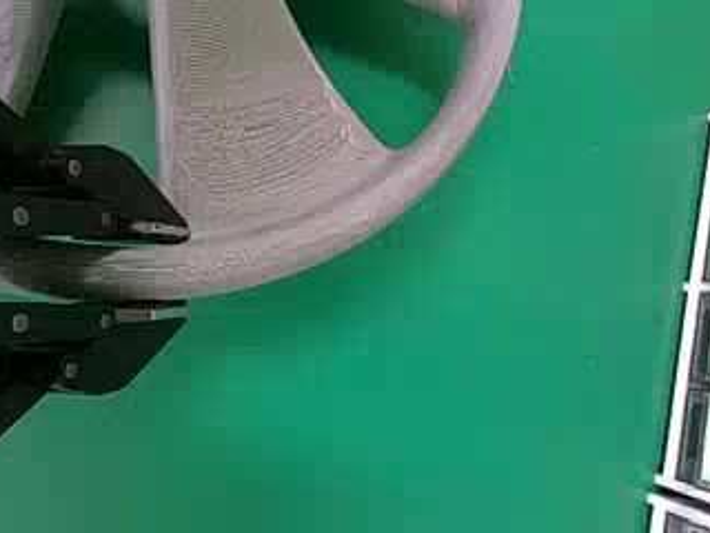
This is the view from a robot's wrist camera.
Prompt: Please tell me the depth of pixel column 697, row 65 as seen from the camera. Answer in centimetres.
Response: 42.0

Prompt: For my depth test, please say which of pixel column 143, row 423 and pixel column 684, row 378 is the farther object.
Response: pixel column 684, row 378

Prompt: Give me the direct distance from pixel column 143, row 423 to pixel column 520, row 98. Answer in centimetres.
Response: 30.6

